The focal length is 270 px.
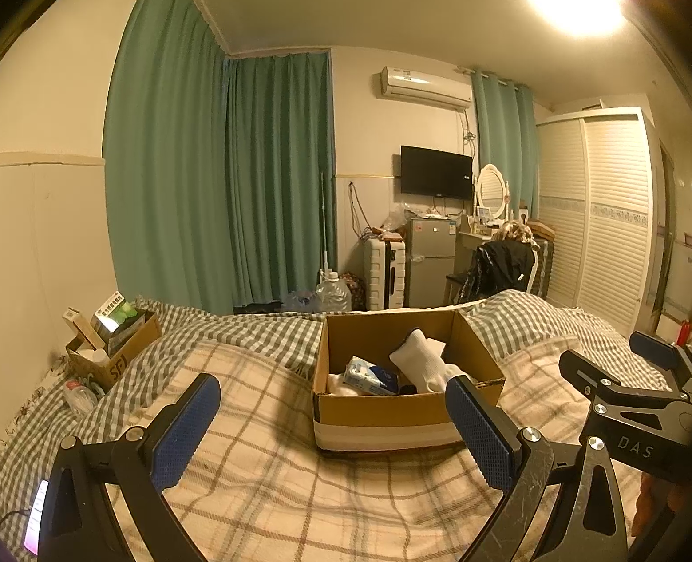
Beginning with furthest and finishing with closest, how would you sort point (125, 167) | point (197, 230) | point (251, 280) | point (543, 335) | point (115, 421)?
point (251, 280), point (197, 230), point (125, 167), point (543, 335), point (115, 421)

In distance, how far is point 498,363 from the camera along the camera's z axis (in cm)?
39.2

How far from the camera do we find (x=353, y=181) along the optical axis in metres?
2.277

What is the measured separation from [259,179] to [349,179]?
0.777 m

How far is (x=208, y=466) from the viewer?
18.9 centimetres

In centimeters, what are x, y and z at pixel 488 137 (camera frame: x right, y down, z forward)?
(145.4, -146.4, 221.3)

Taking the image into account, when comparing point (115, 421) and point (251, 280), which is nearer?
point (115, 421)

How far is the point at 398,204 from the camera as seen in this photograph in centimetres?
234.5

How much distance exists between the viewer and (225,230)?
6.862 ft

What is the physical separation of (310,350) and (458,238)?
7.032 feet

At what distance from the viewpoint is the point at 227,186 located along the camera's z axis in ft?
6.885

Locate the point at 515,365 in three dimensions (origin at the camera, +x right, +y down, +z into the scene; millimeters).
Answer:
(277, 132, 367)

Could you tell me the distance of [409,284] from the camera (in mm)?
2130

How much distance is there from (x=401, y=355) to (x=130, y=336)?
1.681ft

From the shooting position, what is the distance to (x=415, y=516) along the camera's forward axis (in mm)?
194

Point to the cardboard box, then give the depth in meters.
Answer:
(389, 405), 0.251 meters

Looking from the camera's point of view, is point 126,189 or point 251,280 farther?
point 251,280

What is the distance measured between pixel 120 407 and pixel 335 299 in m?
1.579
